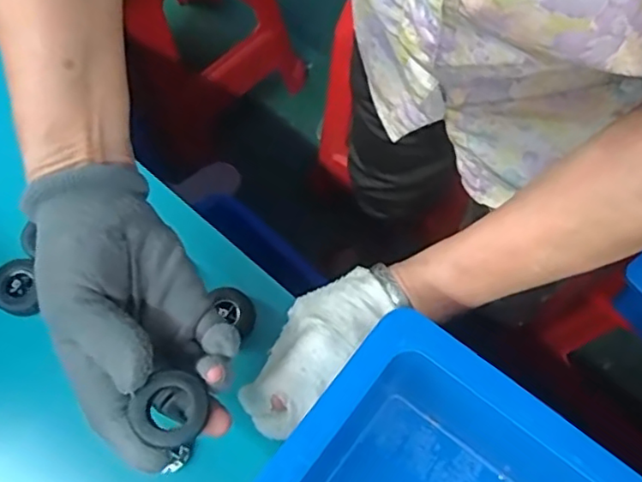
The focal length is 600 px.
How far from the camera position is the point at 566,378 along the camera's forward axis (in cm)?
113.3

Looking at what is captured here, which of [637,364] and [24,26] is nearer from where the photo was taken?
[24,26]

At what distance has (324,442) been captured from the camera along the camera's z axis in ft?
0.94

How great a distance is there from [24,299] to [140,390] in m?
0.18

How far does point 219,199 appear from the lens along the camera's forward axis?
88.8 centimetres

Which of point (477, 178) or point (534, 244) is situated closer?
point (534, 244)

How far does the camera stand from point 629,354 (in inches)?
43.45

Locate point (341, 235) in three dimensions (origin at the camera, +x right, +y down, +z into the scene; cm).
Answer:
(4.3, -1.0, 122.6)

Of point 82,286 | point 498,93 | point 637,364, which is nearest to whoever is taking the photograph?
point 82,286

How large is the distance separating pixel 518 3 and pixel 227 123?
1.12m

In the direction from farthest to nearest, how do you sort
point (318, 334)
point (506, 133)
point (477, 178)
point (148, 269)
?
point (477, 178)
point (506, 133)
point (318, 334)
point (148, 269)

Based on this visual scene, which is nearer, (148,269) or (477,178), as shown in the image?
(148,269)

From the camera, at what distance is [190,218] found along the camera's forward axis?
436 mm

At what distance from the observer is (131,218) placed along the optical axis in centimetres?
32.4

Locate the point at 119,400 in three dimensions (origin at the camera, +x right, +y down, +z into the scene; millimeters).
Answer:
(-101, 81, 309)

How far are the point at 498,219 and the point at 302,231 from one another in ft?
2.98

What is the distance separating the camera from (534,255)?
336 mm

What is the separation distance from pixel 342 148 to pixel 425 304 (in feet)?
2.44

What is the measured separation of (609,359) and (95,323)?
1085mm

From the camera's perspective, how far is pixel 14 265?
1.436ft

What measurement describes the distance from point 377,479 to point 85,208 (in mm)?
236

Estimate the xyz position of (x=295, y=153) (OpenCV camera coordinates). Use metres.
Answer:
(-0.056, -0.197, 1.389)

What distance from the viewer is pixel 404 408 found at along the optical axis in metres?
0.39
